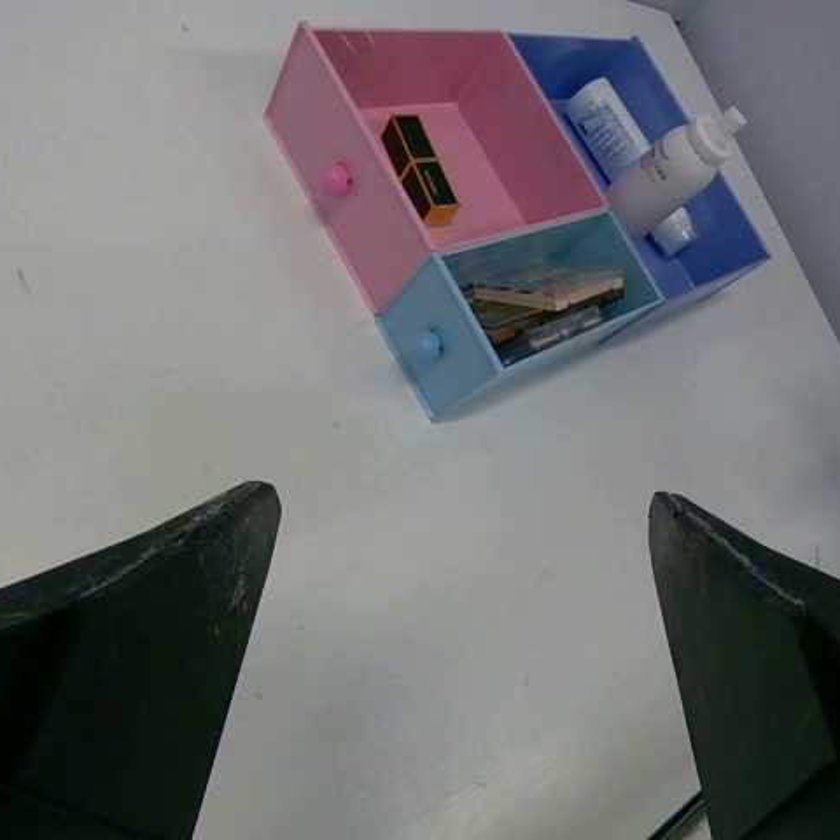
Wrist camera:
how long is the white bottle @ (683, 161)
No need to be exact. Spell it out.
=> ten centimetres
What gripper opening do I need for the white bottle @ (683, 161)? No need to be exact. Spell it out.
=> four centimetres
